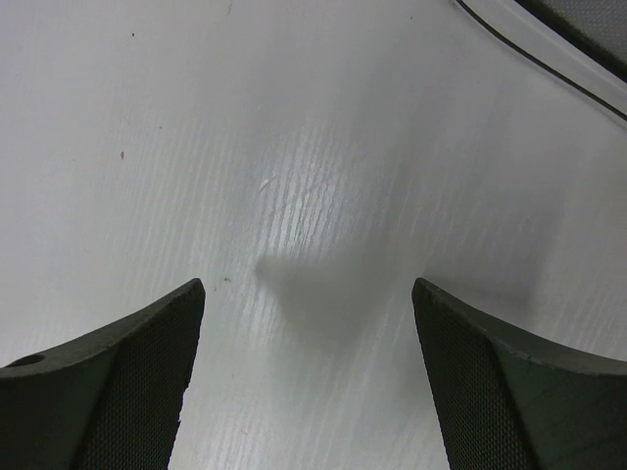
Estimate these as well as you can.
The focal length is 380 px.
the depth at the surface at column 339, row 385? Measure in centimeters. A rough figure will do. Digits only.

16

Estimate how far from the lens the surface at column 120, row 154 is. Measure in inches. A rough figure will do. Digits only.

8

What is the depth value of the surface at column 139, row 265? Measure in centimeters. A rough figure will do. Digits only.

19

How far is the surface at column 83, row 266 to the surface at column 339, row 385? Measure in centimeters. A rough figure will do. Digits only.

15

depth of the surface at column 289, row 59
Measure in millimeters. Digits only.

160

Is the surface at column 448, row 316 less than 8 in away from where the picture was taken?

yes

